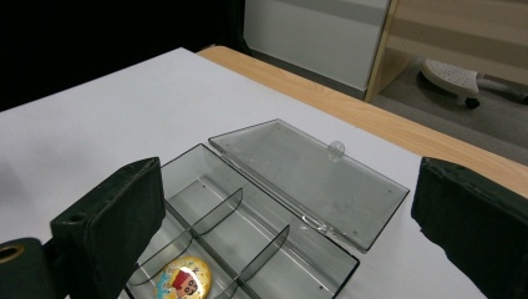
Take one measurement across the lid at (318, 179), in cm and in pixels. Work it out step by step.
True size ≈ 18.0 cm
Opposite edges: (244, 128), (384, 225)
Apparent size = sqrt((384 - 244)^2 + (225 - 128)^2) = 170 px
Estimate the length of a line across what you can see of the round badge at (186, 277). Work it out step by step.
True size ≈ 4.1 cm
Opposite edges: (160, 277), (211, 277)
Apparent size = 211 - 160 = 51 px
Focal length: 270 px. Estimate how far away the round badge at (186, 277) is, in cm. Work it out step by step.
Depth = focal length * true size / apparent size = 270 * 4.1 / 51 = 21.7 cm
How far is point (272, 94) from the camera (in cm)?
42.6
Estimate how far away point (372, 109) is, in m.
0.428
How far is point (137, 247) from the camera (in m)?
0.075
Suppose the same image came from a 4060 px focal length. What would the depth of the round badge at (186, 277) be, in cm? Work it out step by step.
Depth = focal length * true size / apparent size = 4060 * 4.1 / 51 = 326.4 cm
